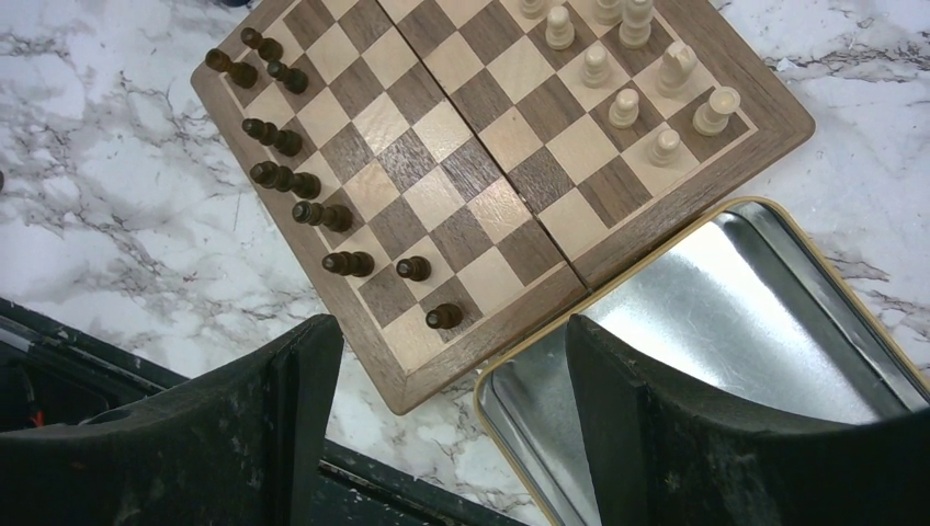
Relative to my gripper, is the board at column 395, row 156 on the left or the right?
Looks like left.
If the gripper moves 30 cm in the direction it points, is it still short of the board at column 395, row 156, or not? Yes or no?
no
